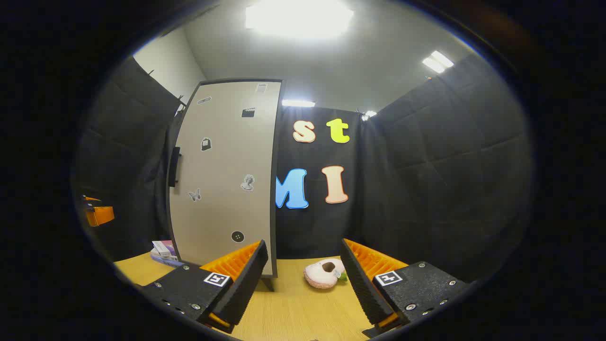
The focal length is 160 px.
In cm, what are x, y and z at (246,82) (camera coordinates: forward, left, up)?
(46.1, 22.8, 41.0)

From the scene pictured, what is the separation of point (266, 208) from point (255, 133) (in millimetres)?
263

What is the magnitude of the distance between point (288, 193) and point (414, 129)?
3.077ft

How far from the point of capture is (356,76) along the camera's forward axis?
1.799m

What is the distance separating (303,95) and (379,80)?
55.40 inches

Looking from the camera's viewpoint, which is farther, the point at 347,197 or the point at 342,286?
the point at 347,197

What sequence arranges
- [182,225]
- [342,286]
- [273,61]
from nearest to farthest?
[182,225], [342,286], [273,61]

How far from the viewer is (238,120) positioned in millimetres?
437

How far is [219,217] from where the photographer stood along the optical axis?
391 millimetres

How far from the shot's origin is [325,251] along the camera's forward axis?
103.0 centimetres

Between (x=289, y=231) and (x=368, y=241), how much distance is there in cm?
57.0

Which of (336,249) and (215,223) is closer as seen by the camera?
(215,223)

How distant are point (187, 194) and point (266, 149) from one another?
31.5 cm

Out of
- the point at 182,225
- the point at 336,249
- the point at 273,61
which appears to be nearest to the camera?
the point at 182,225

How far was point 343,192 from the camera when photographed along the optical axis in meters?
1.065

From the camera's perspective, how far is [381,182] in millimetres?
745

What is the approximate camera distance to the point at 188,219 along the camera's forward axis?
365mm

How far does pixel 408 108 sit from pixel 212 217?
1060 mm

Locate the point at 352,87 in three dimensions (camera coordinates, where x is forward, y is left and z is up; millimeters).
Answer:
(2084, -809, 1668)

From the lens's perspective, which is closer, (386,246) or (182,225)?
(182,225)

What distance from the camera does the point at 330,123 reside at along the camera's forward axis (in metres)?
1.261

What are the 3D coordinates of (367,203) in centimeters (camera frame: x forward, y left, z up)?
(80.2, -36.4, -19.1)

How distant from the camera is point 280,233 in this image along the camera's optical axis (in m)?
1.027
